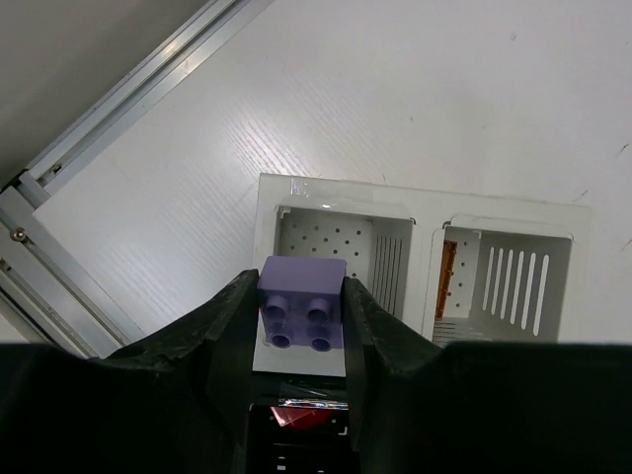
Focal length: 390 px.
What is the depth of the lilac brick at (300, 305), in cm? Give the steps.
Actual span ≈ 3.5 cm
Edges: (298, 345), (303, 257)
Span in the image = √((303 - 298)² + (345 - 257)²) = 88 px
Distance = focal length · actual span / span in the image = 390 · 3.5 / 88 = 15.5 cm
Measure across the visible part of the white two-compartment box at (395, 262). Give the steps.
Actual span ≈ 18.5 cm
Edges: (254, 248), (581, 282)
Span in the image = √((581 - 254)² + (282 - 248)²) = 329 px
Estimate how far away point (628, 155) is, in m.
0.350
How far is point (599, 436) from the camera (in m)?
0.029
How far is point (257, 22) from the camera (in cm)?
32.2
